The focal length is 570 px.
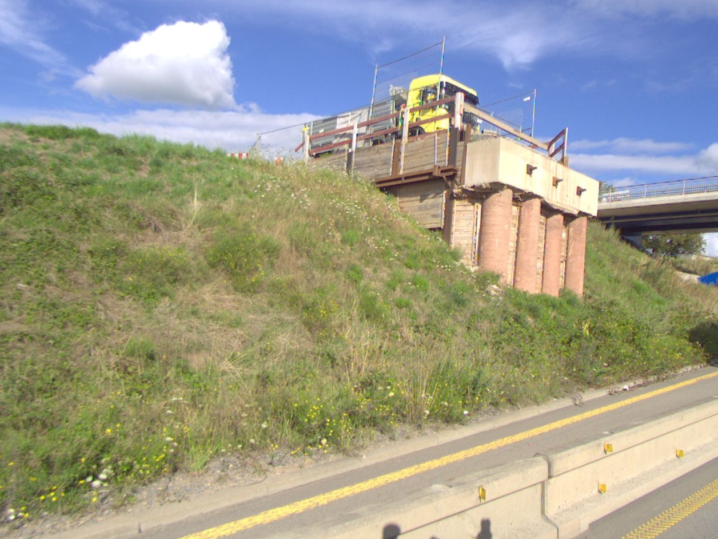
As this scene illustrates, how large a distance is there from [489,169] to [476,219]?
4.79ft

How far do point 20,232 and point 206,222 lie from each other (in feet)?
11.4

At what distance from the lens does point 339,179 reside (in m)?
18.4

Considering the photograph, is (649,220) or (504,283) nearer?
(504,283)

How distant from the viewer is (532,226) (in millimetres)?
17546

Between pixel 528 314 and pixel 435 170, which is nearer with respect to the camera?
pixel 528 314

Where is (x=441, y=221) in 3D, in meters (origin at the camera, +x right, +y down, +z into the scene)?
(2.56, -1.42, 17.60)

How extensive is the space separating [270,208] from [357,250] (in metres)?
2.32

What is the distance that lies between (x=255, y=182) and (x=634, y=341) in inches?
388

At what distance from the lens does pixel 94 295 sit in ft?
28.7

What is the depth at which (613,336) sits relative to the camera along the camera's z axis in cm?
1016

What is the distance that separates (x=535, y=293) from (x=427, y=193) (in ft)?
14.7

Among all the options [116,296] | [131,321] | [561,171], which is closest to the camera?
[131,321]

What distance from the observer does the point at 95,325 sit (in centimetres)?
804

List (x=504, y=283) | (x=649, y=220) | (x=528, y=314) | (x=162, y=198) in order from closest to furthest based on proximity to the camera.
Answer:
(x=162, y=198) < (x=528, y=314) < (x=504, y=283) < (x=649, y=220)

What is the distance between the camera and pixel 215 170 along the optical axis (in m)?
15.0

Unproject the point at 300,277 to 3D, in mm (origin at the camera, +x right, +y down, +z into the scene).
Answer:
(-1096, 140, 10632)

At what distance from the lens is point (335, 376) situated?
27.6ft

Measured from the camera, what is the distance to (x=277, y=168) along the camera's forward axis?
18.3m

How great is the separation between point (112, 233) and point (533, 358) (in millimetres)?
7769

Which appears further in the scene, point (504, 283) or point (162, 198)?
point (504, 283)

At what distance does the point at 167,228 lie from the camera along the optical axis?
1128 centimetres

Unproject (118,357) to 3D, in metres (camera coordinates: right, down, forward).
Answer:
(-3.08, 1.08, 7.24)
